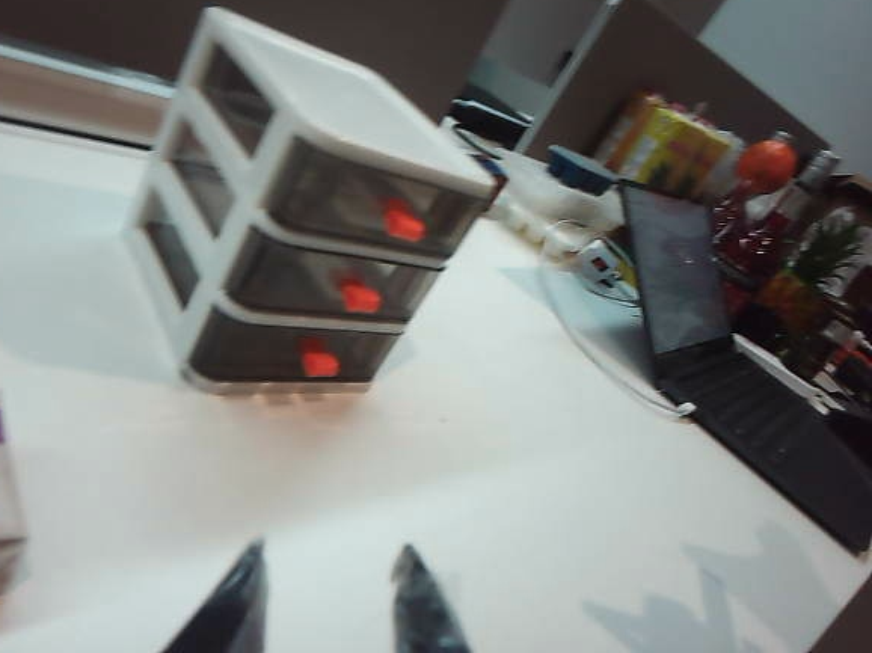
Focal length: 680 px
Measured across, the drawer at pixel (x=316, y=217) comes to 4.0 cm.
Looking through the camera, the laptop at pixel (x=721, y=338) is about 87.1 cm away.
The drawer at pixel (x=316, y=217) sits 33.9 cm from the camera.
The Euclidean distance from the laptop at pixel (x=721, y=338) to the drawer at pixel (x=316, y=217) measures 70.2 cm.
